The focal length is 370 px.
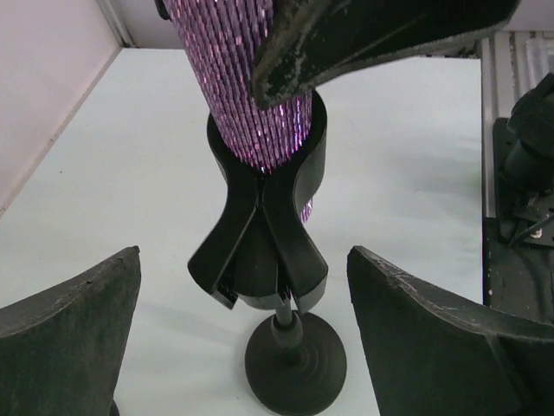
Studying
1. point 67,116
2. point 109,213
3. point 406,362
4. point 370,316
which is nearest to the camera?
point 406,362

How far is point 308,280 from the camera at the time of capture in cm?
13.1

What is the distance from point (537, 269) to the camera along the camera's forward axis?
1.434 ft

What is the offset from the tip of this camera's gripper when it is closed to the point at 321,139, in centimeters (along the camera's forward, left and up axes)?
(0.0, -3.1, 4.6)

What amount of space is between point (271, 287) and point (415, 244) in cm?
38.1

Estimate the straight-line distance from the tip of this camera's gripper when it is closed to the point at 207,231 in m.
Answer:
0.377

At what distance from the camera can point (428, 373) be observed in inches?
3.44

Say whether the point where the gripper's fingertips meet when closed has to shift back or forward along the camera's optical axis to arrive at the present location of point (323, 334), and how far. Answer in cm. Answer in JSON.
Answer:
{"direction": "forward", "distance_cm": 26.9}

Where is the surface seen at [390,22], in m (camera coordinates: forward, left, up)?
(0.105, -0.031, 0.051)

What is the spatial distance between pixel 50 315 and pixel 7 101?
0.684 m

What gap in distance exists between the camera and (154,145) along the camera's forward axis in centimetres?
62.1

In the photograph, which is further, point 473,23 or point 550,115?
point 550,115

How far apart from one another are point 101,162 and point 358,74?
467 millimetres

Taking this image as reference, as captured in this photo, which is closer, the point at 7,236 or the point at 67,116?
the point at 7,236

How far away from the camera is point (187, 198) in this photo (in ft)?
1.807

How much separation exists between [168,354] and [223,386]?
0.077 meters

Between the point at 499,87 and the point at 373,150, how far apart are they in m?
0.227

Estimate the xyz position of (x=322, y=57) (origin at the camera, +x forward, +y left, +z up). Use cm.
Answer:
(9.8, -1.2, 3.9)

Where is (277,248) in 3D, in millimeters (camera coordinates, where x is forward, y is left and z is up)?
(134, 0, -14)

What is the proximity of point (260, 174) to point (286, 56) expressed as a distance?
0.060m

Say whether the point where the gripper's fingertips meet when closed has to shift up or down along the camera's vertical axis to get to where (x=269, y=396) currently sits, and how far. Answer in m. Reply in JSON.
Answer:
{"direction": "down", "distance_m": 0.177}

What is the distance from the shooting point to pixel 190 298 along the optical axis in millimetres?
464

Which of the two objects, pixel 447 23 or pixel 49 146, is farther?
pixel 49 146

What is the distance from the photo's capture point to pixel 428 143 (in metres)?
0.555

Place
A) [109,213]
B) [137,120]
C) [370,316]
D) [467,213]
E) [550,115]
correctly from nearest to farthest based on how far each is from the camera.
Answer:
[370,316], [550,115], [467,213], [109,213], [137,120]

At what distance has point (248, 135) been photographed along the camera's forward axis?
0.426 feet

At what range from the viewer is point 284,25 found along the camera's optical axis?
0.089 metres
